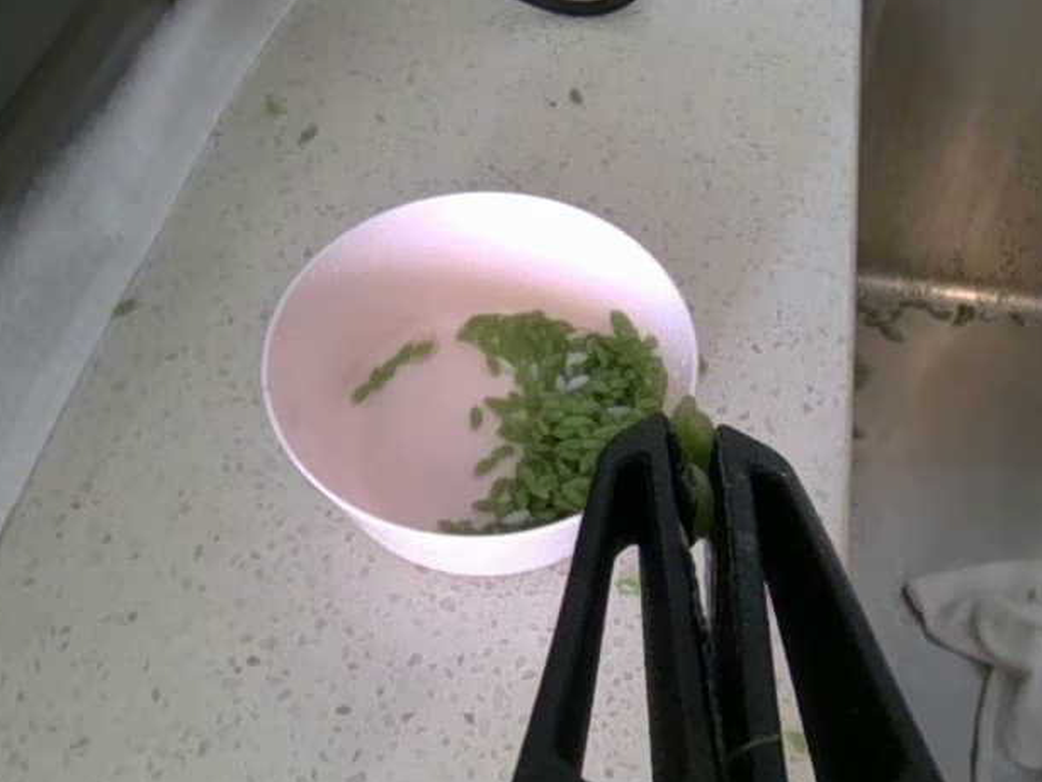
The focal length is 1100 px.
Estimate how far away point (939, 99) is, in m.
0.538
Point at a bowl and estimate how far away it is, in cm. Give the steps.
Location: (461, 254)
Edges: (354, 521), (584, 210)
Span in the image = √((584 − 354)² + (521 − 210)²) = 387 px
Actual span ≈ 11.4 cm
Depth = focal length × actual span ÷ span in the image = 1100 × 11.4 ÷ 387 = 32.4 cm
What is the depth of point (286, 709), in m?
0.290
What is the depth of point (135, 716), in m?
0.289
